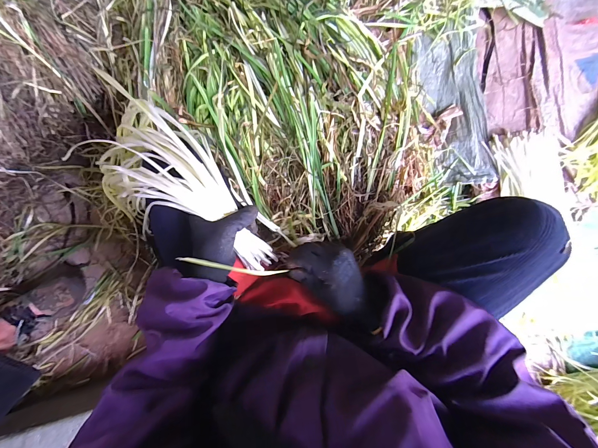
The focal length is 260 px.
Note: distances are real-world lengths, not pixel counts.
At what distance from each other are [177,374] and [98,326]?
0.518m

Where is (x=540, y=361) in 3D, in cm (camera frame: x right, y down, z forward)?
(71.3, 40.7, 77.5)

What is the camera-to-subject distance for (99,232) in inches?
25.51

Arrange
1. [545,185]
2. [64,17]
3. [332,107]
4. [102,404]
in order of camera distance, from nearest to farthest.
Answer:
1. [102,404]
2. [332,107]
3. [64,17]
4. [545,185]

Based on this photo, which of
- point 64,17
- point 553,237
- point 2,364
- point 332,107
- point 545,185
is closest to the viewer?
point 553,237

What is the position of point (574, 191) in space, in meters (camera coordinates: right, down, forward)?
(0.770, -0.091, 0.733)

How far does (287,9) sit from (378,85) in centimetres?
20.5

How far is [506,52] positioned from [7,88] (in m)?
1.167

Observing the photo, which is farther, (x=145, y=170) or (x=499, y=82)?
(x=499, y=82)

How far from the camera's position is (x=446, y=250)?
0.382 meters

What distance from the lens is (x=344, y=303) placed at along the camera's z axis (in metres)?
0.339

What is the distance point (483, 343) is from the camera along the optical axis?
313 mm

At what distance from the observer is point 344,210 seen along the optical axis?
48.3 centimetres

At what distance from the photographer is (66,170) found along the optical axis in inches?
25.27

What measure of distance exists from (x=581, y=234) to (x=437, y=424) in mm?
918

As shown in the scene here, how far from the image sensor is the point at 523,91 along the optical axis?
0.721 m

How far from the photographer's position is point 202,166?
0.353 m

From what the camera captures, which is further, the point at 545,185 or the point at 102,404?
the point at 545,185

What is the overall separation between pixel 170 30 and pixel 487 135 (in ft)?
2.573

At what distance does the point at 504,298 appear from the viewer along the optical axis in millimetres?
332

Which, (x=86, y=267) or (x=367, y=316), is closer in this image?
(x=367, y=316)

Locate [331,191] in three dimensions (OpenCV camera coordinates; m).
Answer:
(0.061, -0.060, 0.486)

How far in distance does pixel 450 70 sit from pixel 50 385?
1.282m
